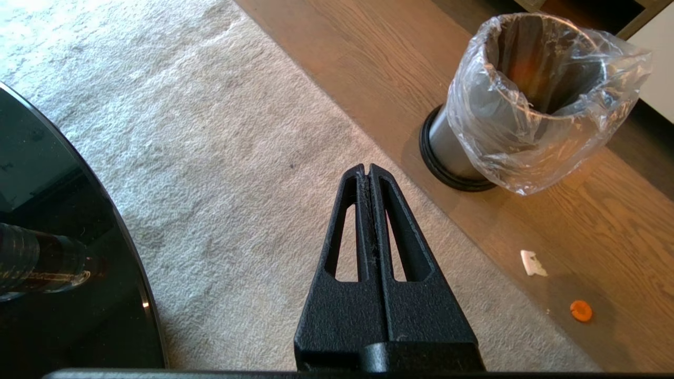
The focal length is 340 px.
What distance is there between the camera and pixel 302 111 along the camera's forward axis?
2.768 ft

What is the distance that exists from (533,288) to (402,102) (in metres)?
0.52

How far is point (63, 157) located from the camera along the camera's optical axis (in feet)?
1.02

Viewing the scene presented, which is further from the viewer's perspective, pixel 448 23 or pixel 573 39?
pixel 448 23

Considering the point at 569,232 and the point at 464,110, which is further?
the point at 569,232

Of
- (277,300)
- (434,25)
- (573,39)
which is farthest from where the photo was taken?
(434,25)

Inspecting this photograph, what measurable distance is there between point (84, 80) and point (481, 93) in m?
0.92

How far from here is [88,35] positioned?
0.89 metres

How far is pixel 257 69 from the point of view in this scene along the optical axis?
0.88 meters

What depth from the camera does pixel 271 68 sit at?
881 millimetres

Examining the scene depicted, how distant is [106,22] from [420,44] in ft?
2.77

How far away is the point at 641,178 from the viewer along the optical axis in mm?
816

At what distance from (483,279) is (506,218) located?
0.508 feet

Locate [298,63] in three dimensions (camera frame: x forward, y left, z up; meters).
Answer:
(0.891, 0.096, 0.348)

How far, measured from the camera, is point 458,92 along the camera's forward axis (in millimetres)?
580

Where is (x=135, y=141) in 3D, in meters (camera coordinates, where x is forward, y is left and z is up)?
(0.800, 0.469, 0.130)

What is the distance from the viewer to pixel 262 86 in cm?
86.2
